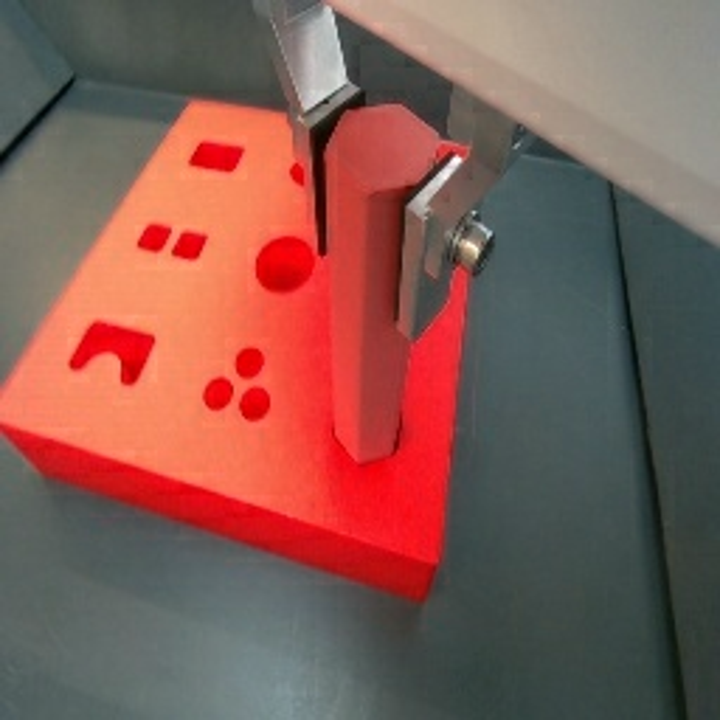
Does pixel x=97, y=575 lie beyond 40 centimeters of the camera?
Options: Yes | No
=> No
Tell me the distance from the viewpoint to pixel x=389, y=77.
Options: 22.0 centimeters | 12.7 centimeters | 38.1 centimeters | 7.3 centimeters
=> 38.1 centimeters
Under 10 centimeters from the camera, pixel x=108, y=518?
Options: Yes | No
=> No
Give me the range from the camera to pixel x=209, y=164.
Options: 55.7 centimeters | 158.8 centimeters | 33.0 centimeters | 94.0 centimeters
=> 33.0 centimeters
